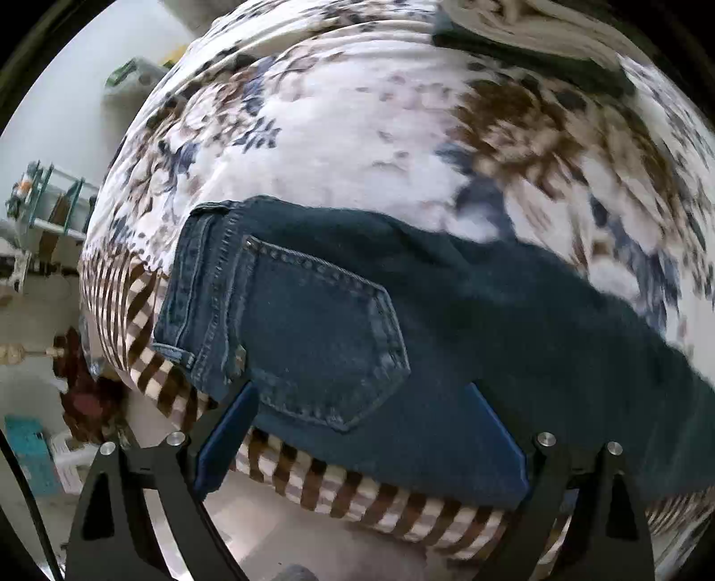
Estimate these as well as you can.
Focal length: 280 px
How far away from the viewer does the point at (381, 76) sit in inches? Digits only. 8.7
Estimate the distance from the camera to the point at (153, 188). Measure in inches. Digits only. 10.9
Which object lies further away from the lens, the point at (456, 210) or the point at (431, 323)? point at (456, 210)
